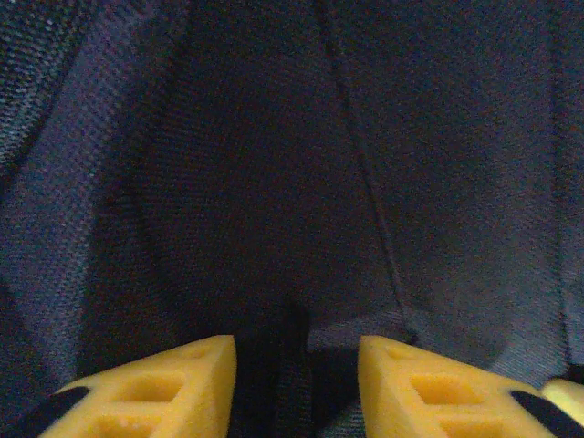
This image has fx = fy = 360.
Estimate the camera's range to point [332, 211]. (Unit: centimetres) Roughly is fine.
9 cm

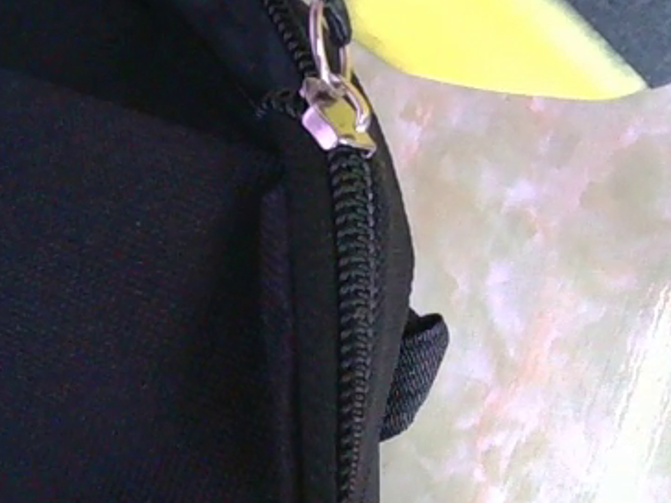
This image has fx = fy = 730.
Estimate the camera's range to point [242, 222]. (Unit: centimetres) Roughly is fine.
15 cm

